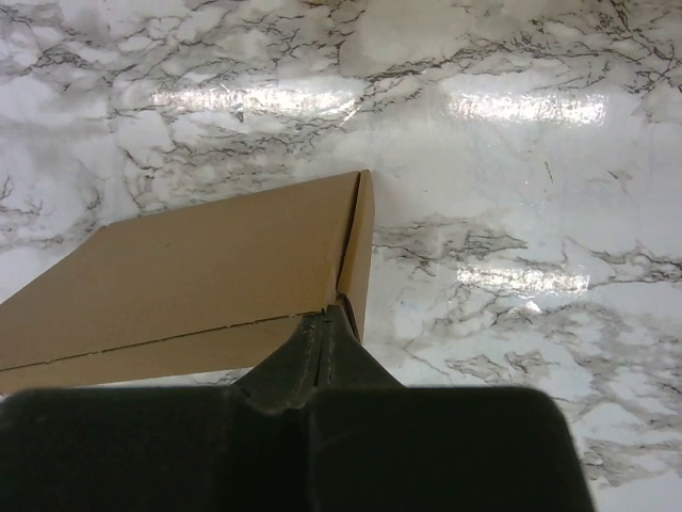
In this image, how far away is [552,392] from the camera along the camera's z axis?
11.67 inches

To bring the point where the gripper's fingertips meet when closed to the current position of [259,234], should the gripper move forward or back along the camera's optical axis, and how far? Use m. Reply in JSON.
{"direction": "forward", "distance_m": 0.070}

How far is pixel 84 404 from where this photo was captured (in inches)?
1.33

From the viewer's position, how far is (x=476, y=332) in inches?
11.58

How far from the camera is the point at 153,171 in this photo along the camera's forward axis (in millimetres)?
303

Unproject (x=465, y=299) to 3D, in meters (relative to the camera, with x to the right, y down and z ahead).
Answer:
(0.084, 0.028, 0.289)

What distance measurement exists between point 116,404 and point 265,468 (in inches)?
0.99

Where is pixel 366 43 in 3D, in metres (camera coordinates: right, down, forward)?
(0.014, -0.132, 0.256)

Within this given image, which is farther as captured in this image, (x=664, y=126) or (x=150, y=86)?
(x=150, y=86)

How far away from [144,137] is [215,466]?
1.022 ft

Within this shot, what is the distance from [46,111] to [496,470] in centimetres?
37.9

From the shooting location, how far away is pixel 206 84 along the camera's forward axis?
28.0 centimetres

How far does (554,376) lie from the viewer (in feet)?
0.96

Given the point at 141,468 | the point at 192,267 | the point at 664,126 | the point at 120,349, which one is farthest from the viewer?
the point at 664,126

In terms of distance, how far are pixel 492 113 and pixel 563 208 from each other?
0.244 feet

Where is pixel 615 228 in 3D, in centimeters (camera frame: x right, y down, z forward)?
(17.1, -1.8, 26.0)

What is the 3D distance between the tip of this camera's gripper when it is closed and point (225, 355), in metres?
0.04

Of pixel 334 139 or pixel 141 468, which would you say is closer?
pixel 141 468

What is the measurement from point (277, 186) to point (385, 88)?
0.315 feet

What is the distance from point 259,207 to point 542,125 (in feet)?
0.59

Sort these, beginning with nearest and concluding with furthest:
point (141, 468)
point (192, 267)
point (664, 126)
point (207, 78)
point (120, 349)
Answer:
point (141, 468)
point (120, 349)
point (192, 267)
point (664, 126)
point (207, 78)

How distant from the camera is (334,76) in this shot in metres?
0.26

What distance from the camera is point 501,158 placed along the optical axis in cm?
26.1

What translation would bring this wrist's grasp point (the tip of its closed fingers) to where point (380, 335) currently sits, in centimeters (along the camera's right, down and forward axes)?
(3.3, 3.7, 15.8)

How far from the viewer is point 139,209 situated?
314 mm

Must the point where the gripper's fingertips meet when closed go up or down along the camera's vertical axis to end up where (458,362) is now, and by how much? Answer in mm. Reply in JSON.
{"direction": "down", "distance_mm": 56}
